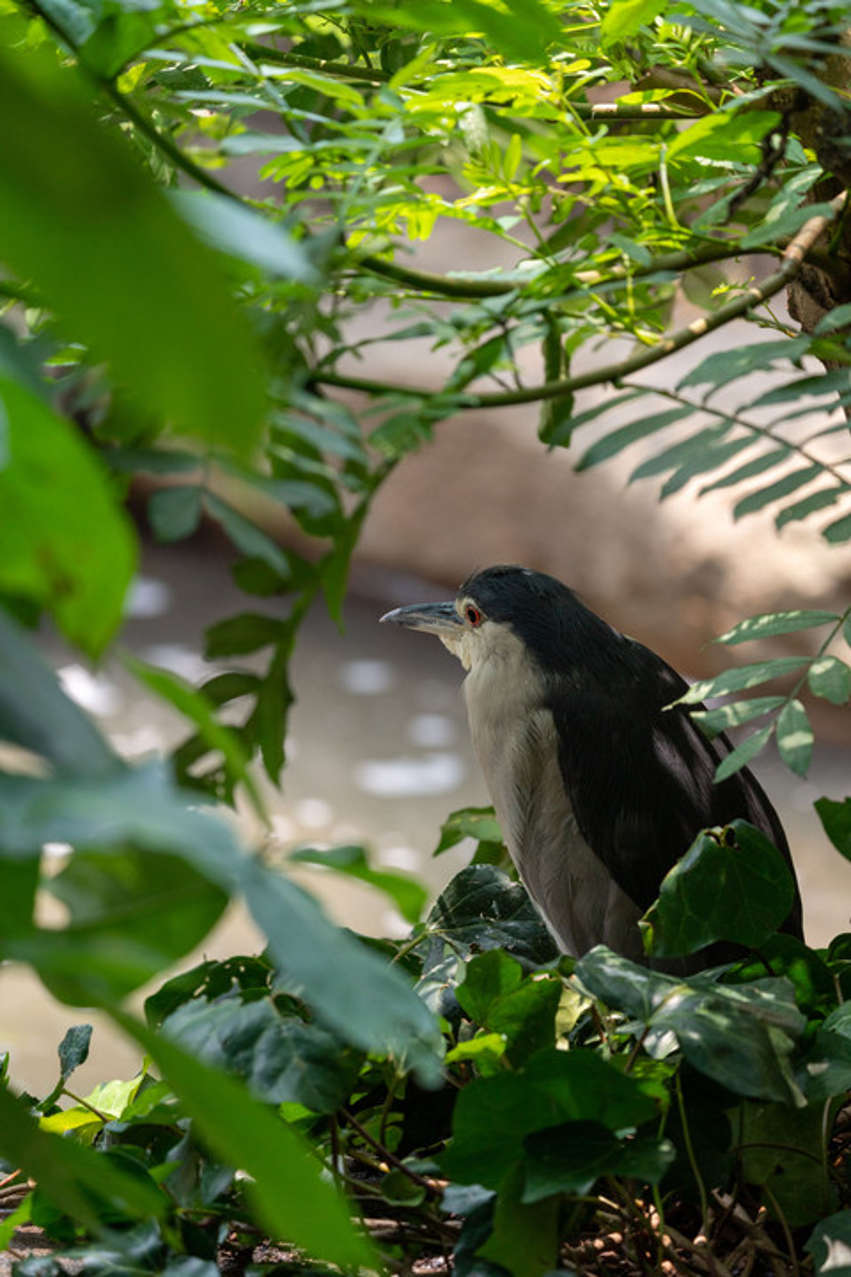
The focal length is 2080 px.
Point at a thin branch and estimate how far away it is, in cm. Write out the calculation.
Position in the image: (644, 357)
Opposite edges: (325, 383), (841, 208)
Apparent span = sqrt((841 - 325)^2 + (383 - 208)^2) = 545 px
Physical span: about 39.5 cm
Depth = focal length * physical span / apparent span = 2080 * 39.5 / 545 = 150.8 cm
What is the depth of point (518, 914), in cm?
197.9
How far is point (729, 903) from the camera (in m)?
1.71
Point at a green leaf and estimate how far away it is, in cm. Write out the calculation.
Position in the image: (261, 1155)
Opposite edges: (116, 1010), (364, 1265)
Apparent span = sqrt((364 - 116)^2 + (1265 - 1010)^2) = 356 px
Physical span: about 17.8 cm
Depth = focal length * physical span / apparent span = 2080 * 17.8 / 356 = 104.0 cm
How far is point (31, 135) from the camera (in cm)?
98.6
